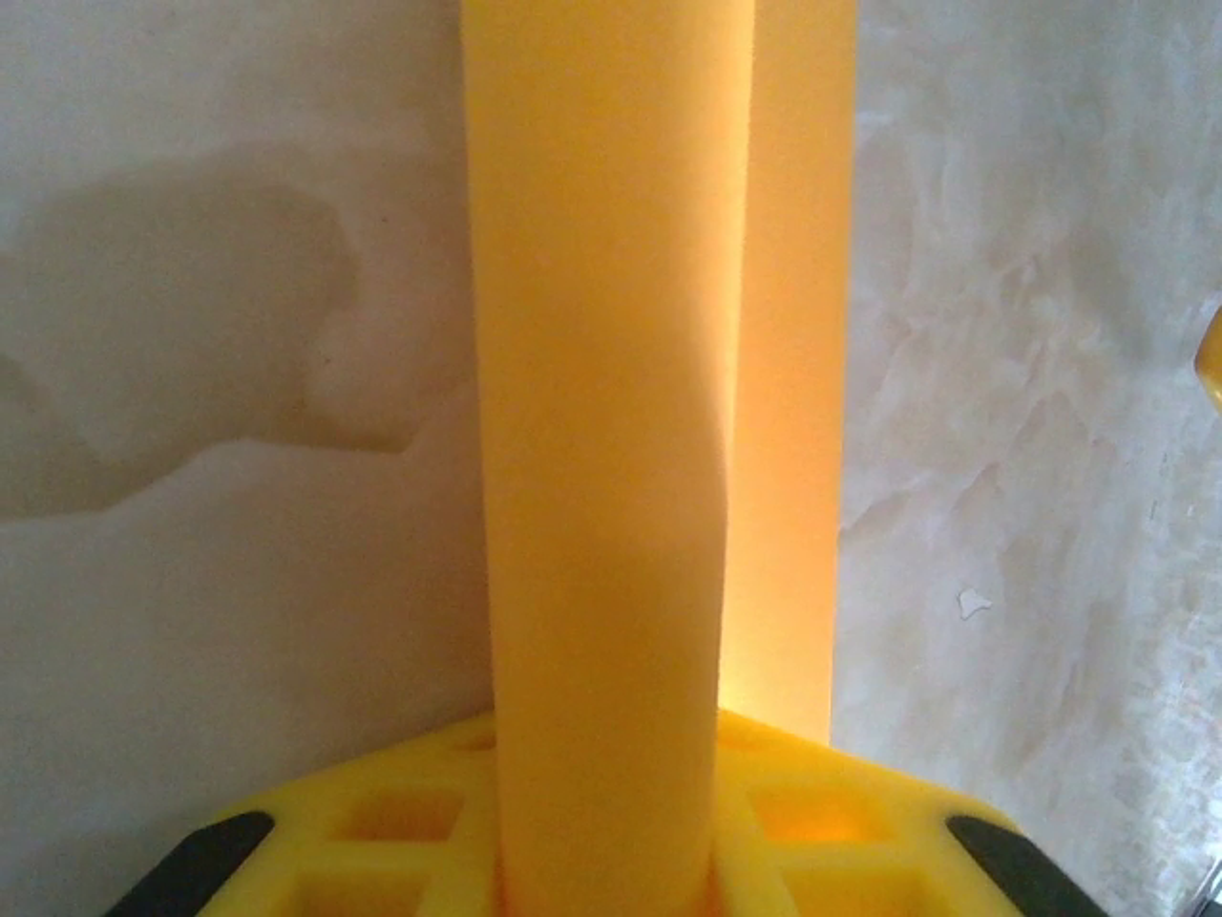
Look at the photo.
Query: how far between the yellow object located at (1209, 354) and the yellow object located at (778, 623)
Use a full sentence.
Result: Between the yellow object located at (1209, 354) and the yellow object located at (778, 623), the distance is 11.1 cm.
